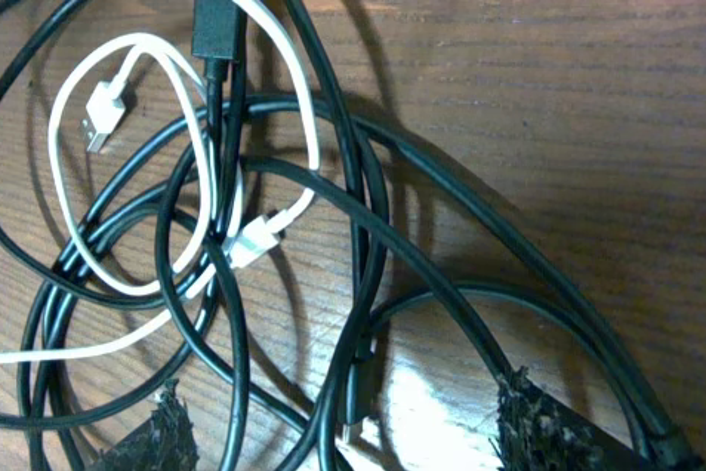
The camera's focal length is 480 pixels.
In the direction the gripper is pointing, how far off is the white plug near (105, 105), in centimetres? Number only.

11.9

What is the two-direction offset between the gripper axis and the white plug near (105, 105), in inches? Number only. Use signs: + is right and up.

-3.4, 2.0

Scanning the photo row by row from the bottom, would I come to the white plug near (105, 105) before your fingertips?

no

